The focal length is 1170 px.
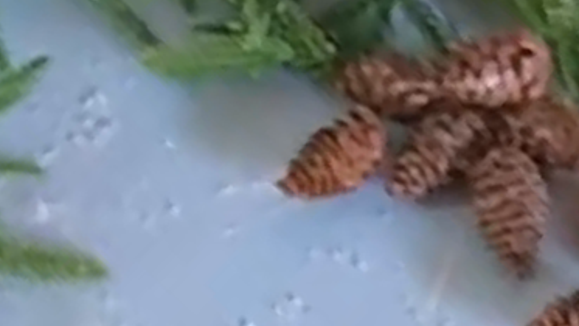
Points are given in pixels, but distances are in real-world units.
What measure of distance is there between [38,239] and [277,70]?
0.094 metres

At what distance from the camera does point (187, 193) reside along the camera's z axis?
14.34 inches

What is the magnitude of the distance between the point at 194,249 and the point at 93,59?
78 millimetres

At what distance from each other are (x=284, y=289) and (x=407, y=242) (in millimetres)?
41

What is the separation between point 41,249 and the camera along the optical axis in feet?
1.132

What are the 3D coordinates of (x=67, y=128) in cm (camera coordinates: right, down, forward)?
(-7.1, -1.1, 37.4)

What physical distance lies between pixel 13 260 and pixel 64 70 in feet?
0.241

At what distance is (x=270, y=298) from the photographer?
0.346 m

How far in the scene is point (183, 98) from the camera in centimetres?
38.1

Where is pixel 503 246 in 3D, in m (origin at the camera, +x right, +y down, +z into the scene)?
(0.063, 0.024, 0.342)

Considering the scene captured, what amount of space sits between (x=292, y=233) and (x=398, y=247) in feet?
0.107

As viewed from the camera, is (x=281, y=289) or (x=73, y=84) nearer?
(x=281, y=289)

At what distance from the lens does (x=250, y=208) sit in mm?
363

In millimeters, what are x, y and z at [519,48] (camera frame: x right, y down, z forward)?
(67, -33, 340)

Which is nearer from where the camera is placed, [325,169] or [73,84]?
[325,169]

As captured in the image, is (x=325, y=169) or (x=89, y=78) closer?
(x=325, y=169)

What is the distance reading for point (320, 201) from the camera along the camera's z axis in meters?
0.364

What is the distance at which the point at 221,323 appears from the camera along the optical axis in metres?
0.341

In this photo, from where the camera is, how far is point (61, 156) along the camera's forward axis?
0.370m

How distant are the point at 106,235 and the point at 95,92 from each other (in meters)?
0.054

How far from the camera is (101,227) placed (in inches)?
14.03
